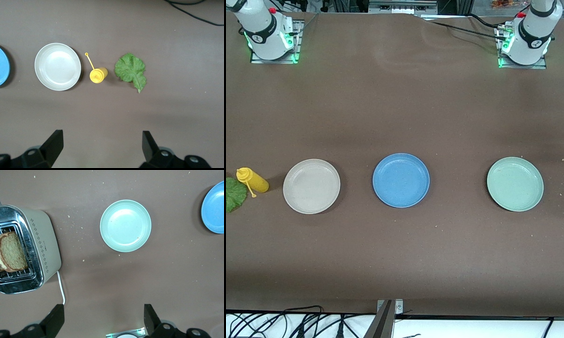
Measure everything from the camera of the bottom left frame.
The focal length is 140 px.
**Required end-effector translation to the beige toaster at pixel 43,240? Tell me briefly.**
212 millimeters left, 87 millimeters up and 275 millimeters forward from the fingertips.

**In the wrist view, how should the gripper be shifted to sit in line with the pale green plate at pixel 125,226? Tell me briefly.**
61 millimeters right and 145 millimeters up.

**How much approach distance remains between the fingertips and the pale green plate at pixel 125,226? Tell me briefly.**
Around 393 millimeters forward.

